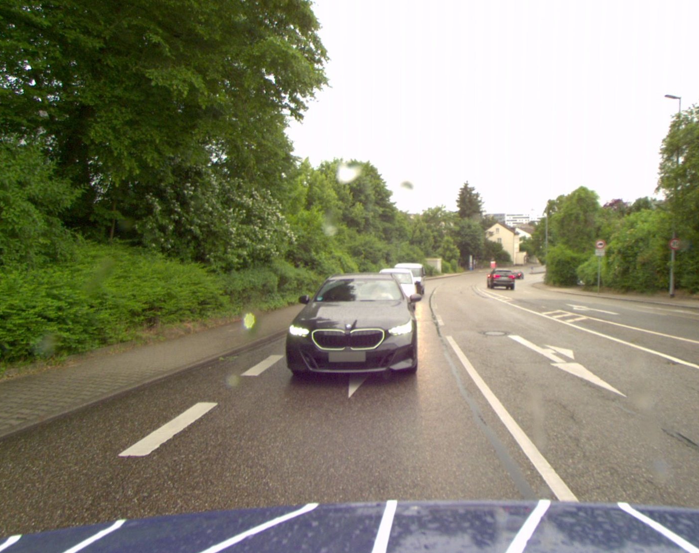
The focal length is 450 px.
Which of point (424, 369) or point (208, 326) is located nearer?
point (424, 369)

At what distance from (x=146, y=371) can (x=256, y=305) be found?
719 centimetres

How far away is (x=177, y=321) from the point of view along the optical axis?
10439mm

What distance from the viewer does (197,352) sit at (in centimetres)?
910

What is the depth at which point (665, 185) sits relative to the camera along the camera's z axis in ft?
66.6

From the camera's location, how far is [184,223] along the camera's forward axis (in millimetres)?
12669

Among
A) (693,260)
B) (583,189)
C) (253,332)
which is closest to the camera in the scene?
(253,332)

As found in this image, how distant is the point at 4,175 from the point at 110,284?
2.49 meters

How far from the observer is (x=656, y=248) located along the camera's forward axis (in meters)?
23.3

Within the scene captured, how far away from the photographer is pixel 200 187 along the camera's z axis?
43.3ft

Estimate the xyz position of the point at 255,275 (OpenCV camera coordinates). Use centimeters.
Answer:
(-291, -2, 1481)

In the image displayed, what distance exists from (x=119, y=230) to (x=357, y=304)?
9.47m

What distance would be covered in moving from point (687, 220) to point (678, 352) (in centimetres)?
1351

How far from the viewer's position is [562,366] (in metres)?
7.43

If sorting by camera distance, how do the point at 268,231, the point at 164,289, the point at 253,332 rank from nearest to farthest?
the point at 164,289, the point at 253,332, the point at 268,231

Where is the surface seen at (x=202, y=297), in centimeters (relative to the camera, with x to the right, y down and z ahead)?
(-343, 50, 1118)

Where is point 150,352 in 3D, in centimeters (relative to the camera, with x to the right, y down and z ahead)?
(-372, 145, 903)

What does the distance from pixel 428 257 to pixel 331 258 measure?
52.5 m

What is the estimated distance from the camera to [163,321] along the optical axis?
1013 centimetres

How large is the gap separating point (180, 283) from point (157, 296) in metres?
1.33

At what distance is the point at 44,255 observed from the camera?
8.62 metres

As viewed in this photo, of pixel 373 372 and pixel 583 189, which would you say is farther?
pixel 583 189

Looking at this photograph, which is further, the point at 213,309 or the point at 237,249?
the point at 237,249
